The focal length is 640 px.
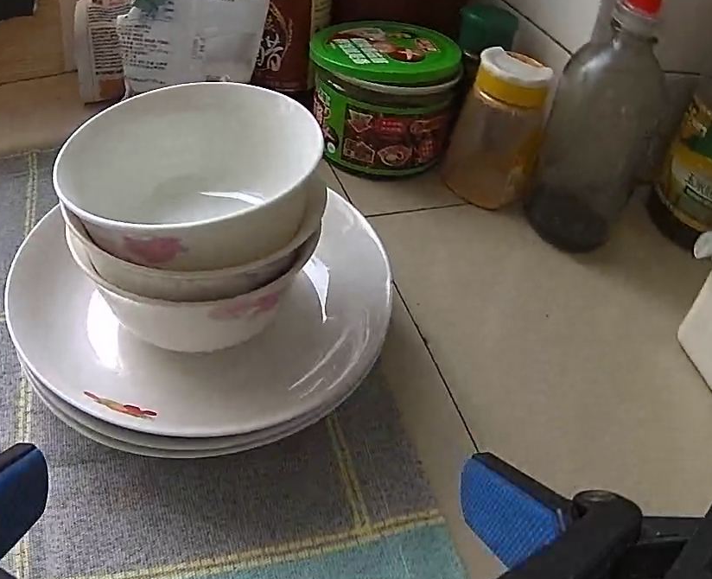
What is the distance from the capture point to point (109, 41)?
44.0 cm

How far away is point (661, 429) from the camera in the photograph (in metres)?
0.316

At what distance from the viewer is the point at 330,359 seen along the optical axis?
286 millimetres

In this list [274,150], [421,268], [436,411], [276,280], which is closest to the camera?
[276,280]

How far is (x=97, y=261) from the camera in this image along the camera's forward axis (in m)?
0.227

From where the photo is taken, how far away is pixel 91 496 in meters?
0.250

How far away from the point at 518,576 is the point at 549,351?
286mm

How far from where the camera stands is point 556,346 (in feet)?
1.140

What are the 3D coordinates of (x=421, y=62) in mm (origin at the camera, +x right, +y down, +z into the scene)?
(45, -144, 393)

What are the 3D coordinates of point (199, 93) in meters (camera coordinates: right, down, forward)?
(-0.069, -0.090, 0.277)

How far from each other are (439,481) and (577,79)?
236 millimetres

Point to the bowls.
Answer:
[193,214]

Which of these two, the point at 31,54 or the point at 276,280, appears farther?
the point at 31,54

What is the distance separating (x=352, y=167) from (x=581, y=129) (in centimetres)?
15.3

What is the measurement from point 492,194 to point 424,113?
69 millimetres

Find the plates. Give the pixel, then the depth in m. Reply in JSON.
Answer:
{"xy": [197, 387], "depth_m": 0.273}

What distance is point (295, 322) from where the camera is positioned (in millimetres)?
307

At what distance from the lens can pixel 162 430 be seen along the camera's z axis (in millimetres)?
230

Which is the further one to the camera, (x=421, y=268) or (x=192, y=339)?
(x=421, y=268)
